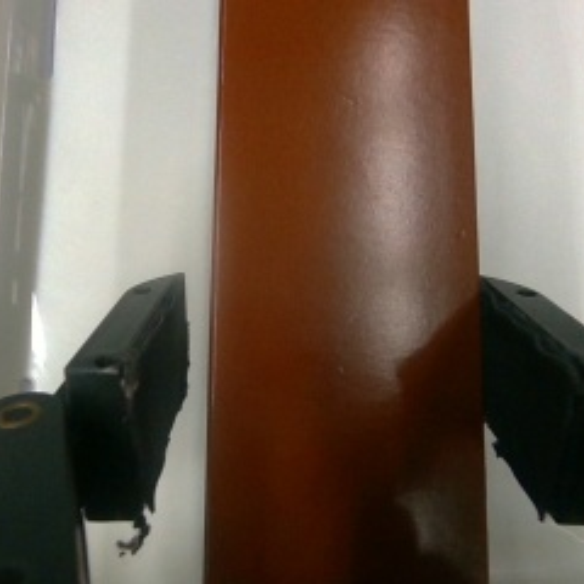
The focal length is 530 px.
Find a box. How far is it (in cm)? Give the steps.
Pixel: (344, 183)
Opposite edges: (215, 292), (478, 292)
Size in pixels = 478 - 215 = 263 px
Physical size ≈ 4.1 cm
Distance = focal length · physical size / size in pixels = 530 · 4.1 / 263 = 8.3 cm
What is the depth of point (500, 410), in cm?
8.2
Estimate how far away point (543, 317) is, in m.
0.077
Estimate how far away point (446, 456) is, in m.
0.080
